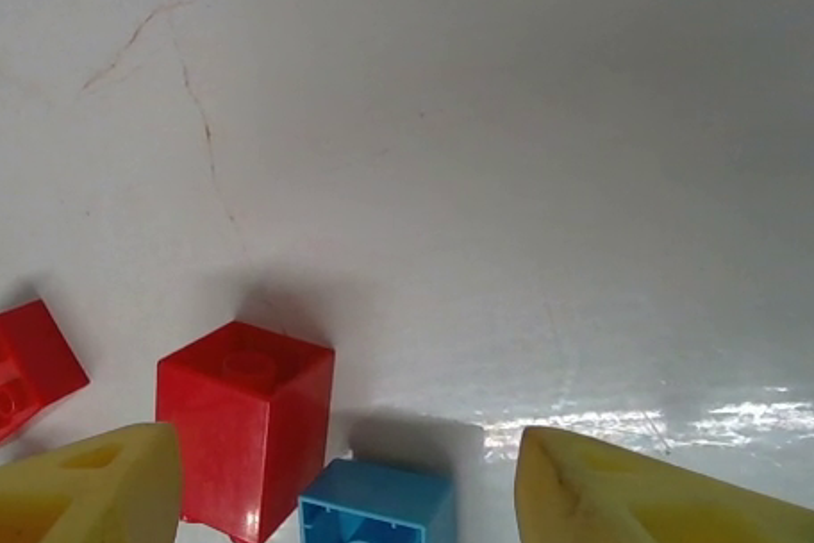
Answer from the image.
Relative to the blue block near 375,522, the red block near 245,392 is on the left in the image.
Vertical direction in the photo, the blue block near 375,522 to the red block near 245,392: up.
